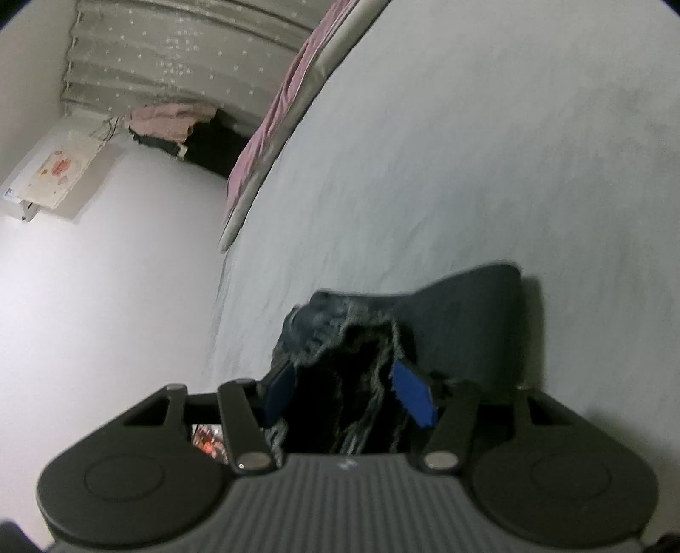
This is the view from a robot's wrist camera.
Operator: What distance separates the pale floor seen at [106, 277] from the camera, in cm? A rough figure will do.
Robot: approx. 160 cm
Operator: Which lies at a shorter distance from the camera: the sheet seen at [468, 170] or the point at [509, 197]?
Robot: the point at [509, 197]
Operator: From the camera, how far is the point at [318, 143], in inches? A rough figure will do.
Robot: approx. 25 in
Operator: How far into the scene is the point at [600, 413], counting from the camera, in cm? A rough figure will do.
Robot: approx. 11 cm
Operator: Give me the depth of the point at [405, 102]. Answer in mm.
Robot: approx. 347 mm
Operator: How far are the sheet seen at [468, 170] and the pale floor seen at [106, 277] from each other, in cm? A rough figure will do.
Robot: approx. 214 cm
